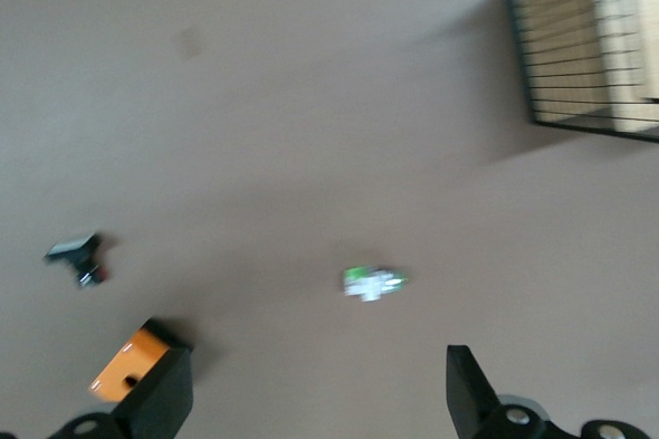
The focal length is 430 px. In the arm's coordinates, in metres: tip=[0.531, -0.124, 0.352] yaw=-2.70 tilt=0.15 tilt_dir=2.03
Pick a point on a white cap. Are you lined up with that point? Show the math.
White cap: pixel (371, 287)
Spot straight below the gripper: (338, 175)
Offset right in the image ≈ 0.035 m
Offset up in the image ≈ -0.128 m
Image right, in the arm's axes = (cos(yaw), sin(yaw)) = (cos(-2.70), sin(-2.70)) = (-0.904, -0.427)
Image up, in the arm's axes = (-sin(yaw), cos(yaw)) = (0.427, -0.904)
Move = offset right · image right + offset up · image up = 0.035 · (-0.904, -0.427) + (-0.128) · (0.427, -0.904) = (-0.086, 0.101) m
Target = tip + move = (0.531, -0.124) + (-0.086, 0.101) = (0.445, -0.023) m
Distance to move = √((-0.086)² + 0.101²) = 0.133 m
Lined up (within 0.02 m)? 0.133 ≥ 0.02, so no
